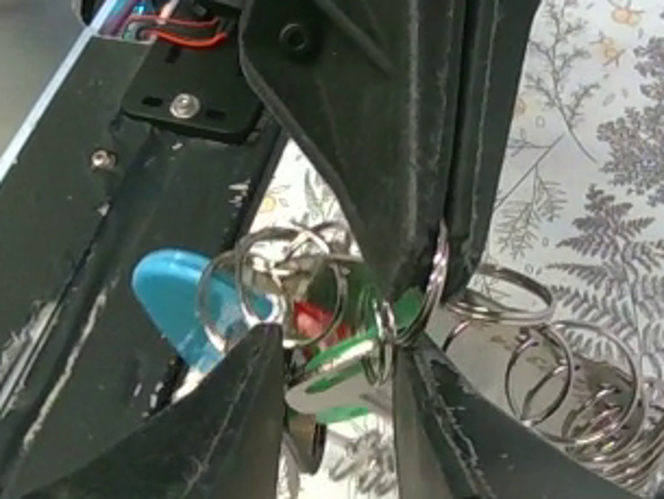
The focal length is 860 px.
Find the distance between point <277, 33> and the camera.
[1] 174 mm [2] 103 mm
1
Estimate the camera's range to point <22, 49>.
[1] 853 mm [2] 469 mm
2
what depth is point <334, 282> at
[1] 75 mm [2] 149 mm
2
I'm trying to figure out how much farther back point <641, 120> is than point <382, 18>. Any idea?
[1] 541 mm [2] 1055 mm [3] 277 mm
3
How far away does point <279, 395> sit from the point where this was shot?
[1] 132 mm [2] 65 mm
1
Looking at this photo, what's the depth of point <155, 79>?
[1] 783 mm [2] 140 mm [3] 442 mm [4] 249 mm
3
